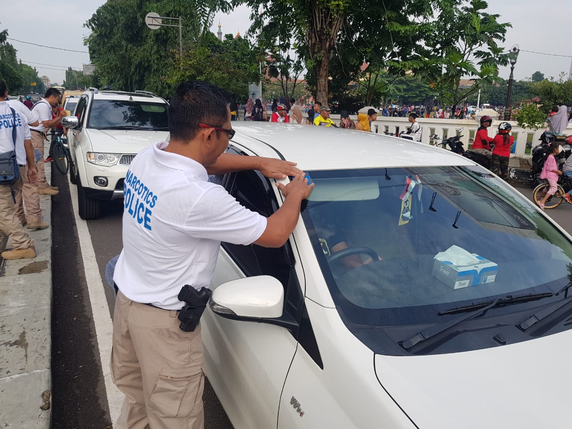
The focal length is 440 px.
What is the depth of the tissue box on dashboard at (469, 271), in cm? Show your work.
Opposite edges: (431, 274), (498, 266)
Real span ≈ 28.2 cm
Span in the image = √((498 - 431)² + (274 - 266)²) = 67 px
Depth = focal length × real span / span in the image = 440 × 28.2 / 67 = 185.2 cm
